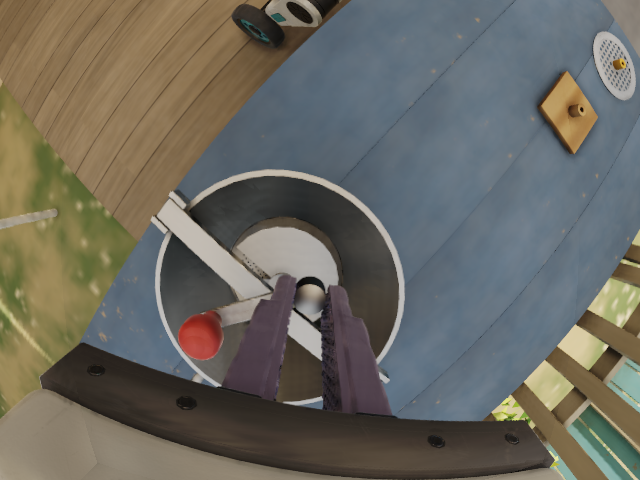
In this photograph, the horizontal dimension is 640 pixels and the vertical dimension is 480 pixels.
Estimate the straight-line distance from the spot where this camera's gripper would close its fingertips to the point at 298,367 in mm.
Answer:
149

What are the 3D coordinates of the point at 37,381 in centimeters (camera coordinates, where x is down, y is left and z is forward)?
(87.1, 173.9, 136.7)

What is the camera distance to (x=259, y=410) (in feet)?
0.219

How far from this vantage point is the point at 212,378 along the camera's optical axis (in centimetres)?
28.6

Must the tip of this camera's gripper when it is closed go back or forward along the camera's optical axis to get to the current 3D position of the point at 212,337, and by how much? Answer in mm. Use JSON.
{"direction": "back", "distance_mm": 26}

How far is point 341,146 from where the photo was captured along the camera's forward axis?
14.83 inches

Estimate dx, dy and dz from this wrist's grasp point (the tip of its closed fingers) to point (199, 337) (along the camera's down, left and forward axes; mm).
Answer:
(20, 63, -29)

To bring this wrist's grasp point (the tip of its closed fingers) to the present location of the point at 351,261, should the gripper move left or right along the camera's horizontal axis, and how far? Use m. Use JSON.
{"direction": "right", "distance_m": 0.038}

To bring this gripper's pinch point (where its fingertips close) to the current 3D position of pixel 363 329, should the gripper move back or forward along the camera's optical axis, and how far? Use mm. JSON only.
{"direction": "back", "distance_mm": 58}

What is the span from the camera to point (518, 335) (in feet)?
1.411

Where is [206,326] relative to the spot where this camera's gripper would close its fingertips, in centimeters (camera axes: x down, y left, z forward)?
(1.4, 5.9, -2.6)

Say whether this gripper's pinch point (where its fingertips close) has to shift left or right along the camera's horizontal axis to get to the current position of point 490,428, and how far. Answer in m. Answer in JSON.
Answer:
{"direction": "right", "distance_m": 0.053}

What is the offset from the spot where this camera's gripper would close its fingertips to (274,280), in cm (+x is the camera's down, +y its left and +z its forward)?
(0.3, 3.7, 11.0)

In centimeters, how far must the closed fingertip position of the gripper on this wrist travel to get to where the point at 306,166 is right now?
21.5

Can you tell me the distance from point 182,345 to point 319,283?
0.304ft

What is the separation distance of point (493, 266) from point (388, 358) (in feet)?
0.633

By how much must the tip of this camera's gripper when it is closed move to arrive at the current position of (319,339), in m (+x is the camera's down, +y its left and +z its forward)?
(0.046, -0.006, 0.061)

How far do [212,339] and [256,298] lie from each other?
0.137ft

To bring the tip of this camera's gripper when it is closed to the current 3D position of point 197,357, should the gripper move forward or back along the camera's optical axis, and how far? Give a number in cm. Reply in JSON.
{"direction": "back", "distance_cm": 2.5}

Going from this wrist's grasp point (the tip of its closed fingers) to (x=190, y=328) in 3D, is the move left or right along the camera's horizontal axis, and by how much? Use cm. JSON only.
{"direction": "left", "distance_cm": 6.8}
